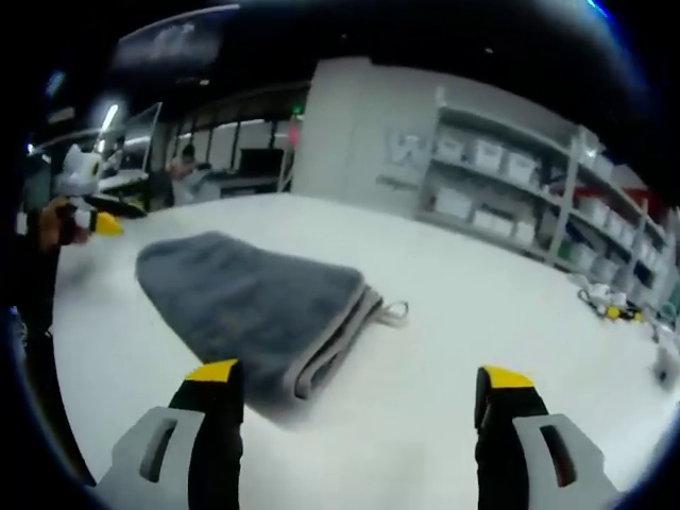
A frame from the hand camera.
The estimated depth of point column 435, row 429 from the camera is 12.6 cm.
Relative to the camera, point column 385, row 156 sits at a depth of 238.7 cm.
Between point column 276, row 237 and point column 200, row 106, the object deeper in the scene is point column 200, row 106.
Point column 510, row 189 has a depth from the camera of 203.6 cm.
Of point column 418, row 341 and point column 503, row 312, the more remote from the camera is point column 503, row 312.
